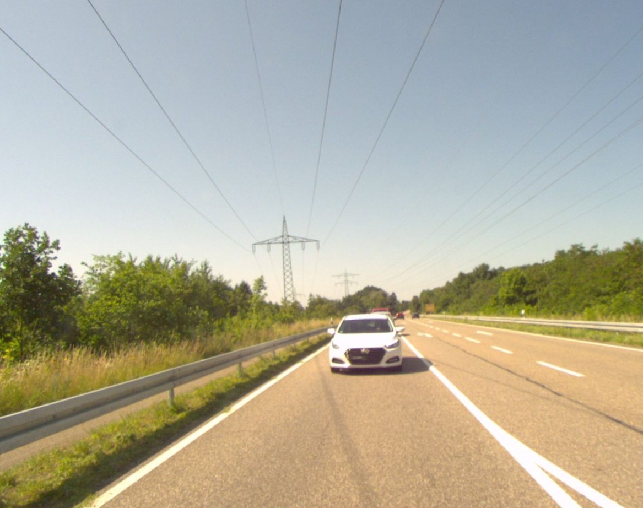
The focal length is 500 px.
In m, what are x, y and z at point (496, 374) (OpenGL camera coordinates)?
(4.30, -2.94, -11.65)

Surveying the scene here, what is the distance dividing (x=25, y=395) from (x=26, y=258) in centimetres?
791

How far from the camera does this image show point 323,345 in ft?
78.9

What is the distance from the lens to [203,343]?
21.3 m

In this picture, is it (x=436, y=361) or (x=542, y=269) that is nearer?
(x=436, y=361)

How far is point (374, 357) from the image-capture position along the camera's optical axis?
1216cm

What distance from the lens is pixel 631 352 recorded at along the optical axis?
15.2 m

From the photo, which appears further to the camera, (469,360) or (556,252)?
(556,252)

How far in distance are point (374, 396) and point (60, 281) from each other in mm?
12020

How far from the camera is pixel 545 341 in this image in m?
21.2

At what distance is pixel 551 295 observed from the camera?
5306 centimetres

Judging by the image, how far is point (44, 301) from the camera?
16.5 m

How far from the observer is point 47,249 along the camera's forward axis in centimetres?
1705

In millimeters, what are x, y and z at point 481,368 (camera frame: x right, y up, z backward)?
(4370, -3101, -13024)

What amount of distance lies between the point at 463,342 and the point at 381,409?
1571cm

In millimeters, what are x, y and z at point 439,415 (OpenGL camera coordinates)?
(1874, -2535, -7498)

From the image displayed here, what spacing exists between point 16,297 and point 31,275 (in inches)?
41.9

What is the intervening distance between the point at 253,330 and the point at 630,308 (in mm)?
21608

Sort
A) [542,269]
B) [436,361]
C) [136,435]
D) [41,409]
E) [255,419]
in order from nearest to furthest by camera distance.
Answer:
[136,435] → [255,419] → [41,409] → [436,361] → [542,269]

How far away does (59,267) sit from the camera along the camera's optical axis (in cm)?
1757

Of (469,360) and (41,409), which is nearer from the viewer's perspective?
(41,409)

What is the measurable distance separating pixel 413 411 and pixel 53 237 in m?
14.8

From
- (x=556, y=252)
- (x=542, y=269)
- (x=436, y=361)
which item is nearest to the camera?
(x=436, y=361)
